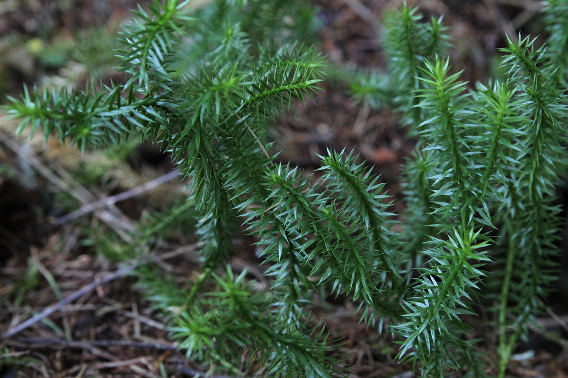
Q1. Estimate the distance between the camera and the thin brown stick near (x=88, y=344). (in inches) Answer in JSON.
A1. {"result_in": 6.3}

